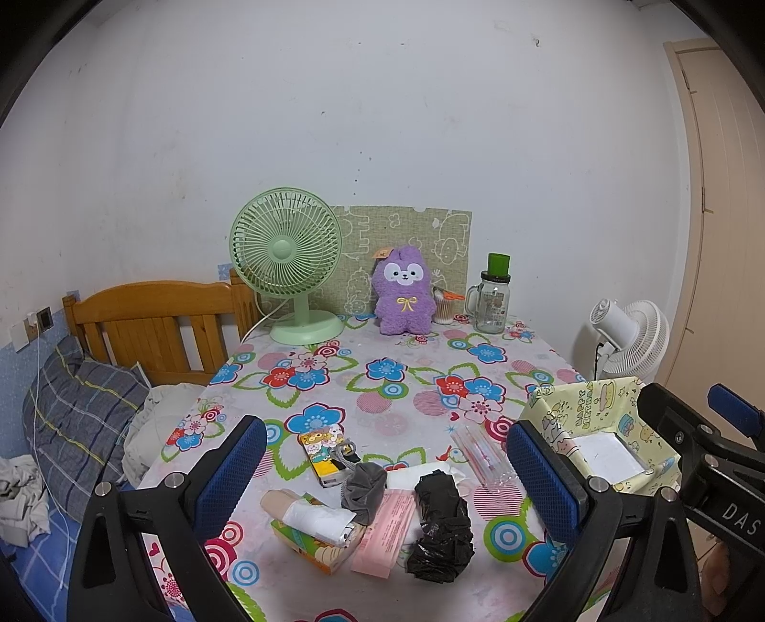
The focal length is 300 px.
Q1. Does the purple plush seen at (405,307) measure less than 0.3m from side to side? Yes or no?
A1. yes

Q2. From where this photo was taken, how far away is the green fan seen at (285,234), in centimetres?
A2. 48.1cm

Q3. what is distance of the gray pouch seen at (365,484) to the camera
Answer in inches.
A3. 9.5in

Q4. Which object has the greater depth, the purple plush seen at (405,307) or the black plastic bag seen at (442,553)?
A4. the purple plush

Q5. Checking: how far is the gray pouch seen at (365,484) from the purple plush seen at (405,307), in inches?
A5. 18.0in

